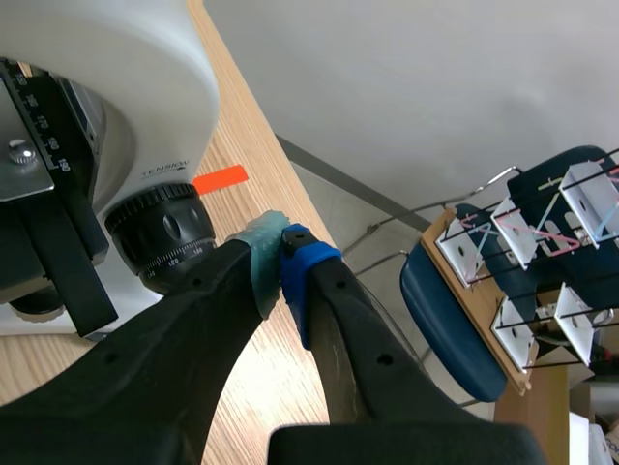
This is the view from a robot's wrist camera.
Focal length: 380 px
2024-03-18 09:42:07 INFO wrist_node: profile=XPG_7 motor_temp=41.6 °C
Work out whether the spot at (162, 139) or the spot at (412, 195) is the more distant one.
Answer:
the spot at (412, 195)
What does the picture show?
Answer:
A gripper with teal and blue tips is over a wooden table beside a white microscope, with blue chairs and a wooden board holding white brackets and black rods nearby.
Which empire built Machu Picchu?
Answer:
The Inca Empire
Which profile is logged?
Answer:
The logged profile is XPG_7.
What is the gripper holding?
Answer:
It doesn't appear to be holding anything; its tips are closed together.
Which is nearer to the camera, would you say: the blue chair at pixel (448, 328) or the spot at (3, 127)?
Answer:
the spot at (3, 127)
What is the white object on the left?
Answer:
A microscope
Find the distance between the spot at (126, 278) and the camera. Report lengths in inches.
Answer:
10.6 inches
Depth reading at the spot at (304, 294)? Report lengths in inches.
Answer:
4.1 inches
